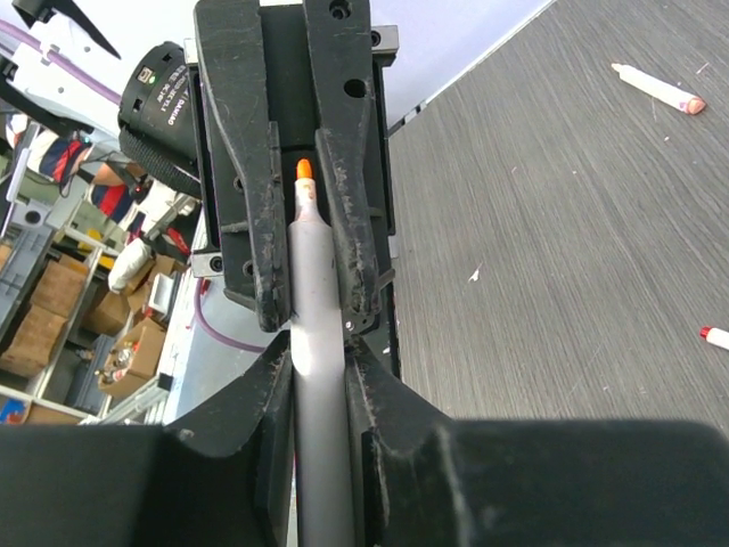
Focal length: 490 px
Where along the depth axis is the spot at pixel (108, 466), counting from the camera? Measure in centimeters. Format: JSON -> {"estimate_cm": 3.1}
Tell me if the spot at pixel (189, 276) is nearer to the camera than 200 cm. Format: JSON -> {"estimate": true}
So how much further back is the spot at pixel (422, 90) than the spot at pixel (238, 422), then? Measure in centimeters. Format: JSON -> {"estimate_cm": 69.4}
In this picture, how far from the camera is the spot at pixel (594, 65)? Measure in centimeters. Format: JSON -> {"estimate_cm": 50.5}
